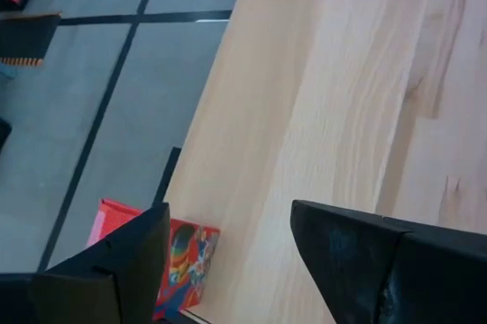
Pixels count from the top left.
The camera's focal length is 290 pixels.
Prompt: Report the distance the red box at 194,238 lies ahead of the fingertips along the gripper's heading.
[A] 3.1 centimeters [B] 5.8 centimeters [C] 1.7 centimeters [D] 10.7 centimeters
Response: D

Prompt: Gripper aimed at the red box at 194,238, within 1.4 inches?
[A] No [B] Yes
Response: A

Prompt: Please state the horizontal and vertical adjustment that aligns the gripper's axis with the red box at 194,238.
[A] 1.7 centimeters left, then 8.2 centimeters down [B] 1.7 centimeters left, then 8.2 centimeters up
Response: A

